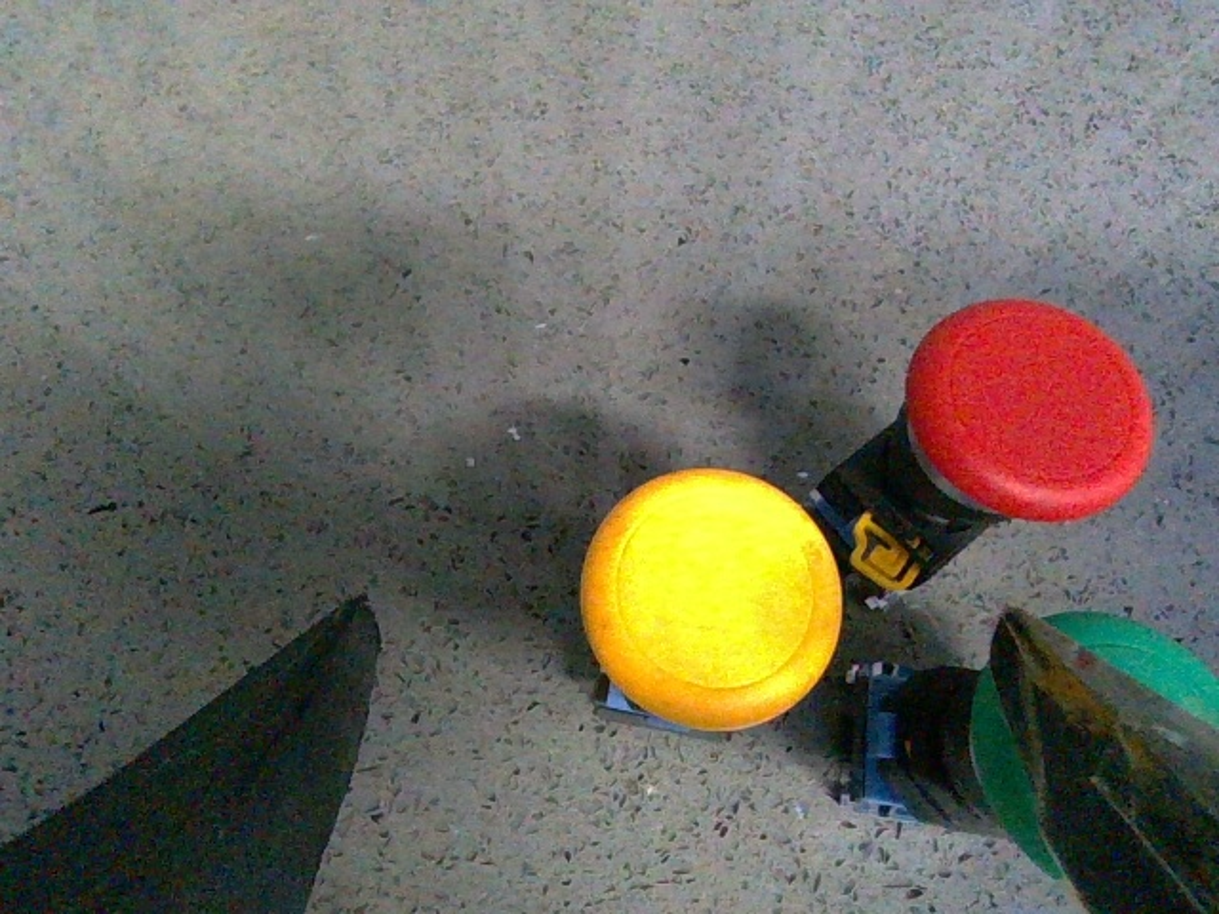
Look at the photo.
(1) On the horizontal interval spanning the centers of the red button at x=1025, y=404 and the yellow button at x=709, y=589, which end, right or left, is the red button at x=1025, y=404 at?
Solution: right
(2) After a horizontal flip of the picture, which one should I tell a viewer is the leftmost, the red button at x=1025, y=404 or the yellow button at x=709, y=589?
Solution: the red button
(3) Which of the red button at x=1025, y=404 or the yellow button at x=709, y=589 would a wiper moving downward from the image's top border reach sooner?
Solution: the red button
